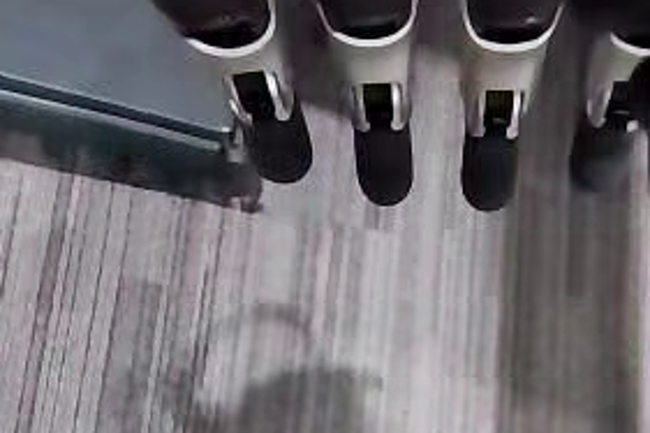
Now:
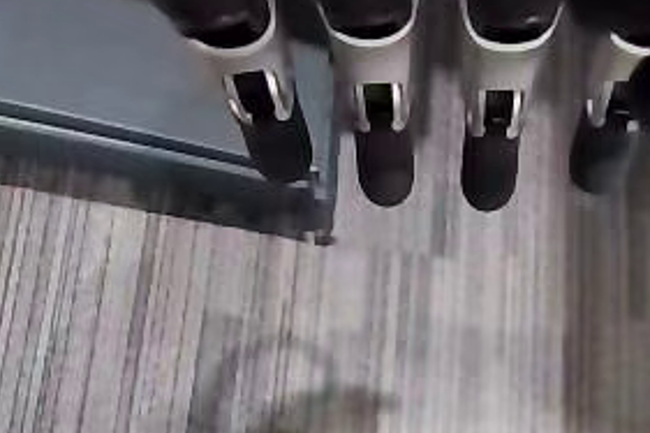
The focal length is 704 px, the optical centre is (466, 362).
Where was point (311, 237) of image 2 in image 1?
[237, 203]
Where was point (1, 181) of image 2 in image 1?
out of view
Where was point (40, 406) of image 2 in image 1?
out of view
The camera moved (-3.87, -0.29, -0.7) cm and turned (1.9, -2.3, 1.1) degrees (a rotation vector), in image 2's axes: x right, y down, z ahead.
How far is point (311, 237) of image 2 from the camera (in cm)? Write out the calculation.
Same point in image 1: (237, 203)
Lens distortion: small
Corrected for the turn = (237, 203) rotated by (-1.9, 2.3, -1.1) degrees = (267, 233)
Parallax in x = 267 - 311 = -44 px
Pixels from centre = 267 - 466 = -199 px
Depth = (focal length * move right - pixels from centre * move ahead) / parallax = (704 * (-3.87) - (-199) * (-0.7)) / (-44) = (-2724.48 - 139.3) / (-44) = -2863.78 / (-44) = 65.1 cm
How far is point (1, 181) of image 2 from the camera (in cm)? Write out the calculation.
Same point in image 1: out of view, so can't triangulate
Depth ~ 56.7 cm
